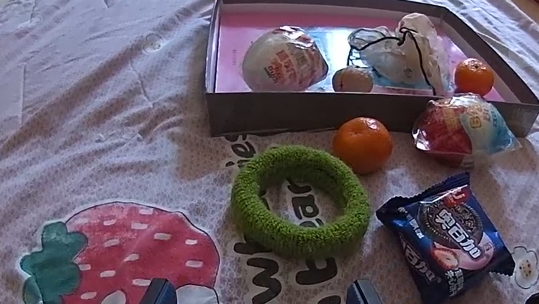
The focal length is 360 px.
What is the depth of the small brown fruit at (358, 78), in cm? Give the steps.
Real size ~ 3.3 cm
Endpoints: (332, 78), (374, 78)
Apparent size = 374 - 332 = 42 px
Depth = focal length * real size / apparent size = 360 * 3.3 / 42 = 28.3 cm
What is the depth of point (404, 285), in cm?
18.4
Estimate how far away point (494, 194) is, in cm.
22.1
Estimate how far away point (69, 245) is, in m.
0.185
